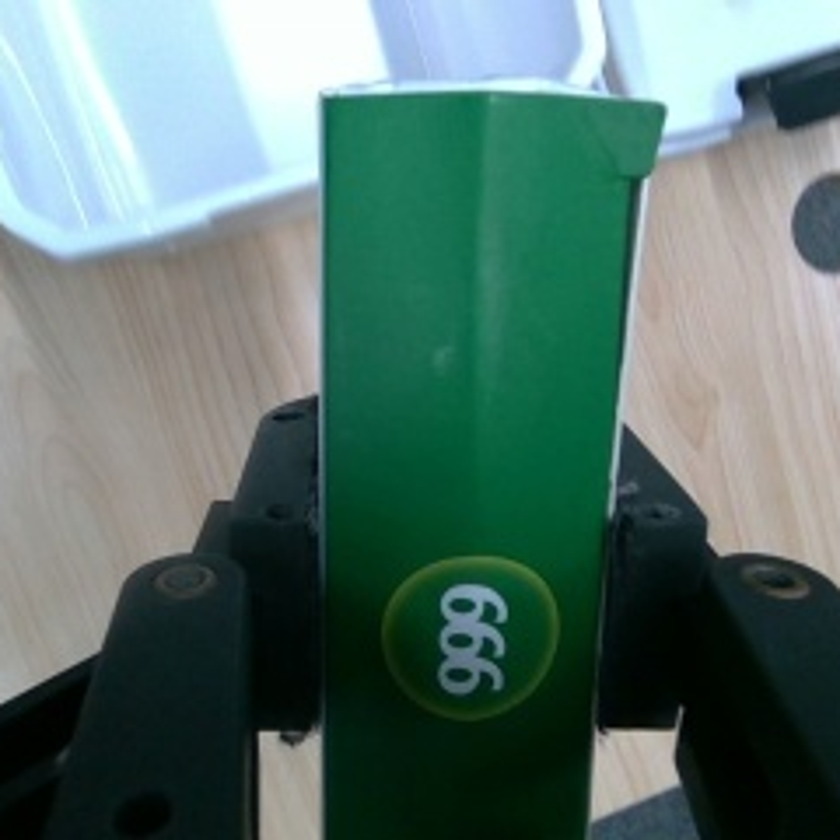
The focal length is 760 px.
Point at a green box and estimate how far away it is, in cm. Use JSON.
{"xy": [481, 176], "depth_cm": 6.6}
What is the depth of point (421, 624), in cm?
7.6
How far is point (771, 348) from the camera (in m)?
0.369
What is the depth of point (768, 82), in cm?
31.6
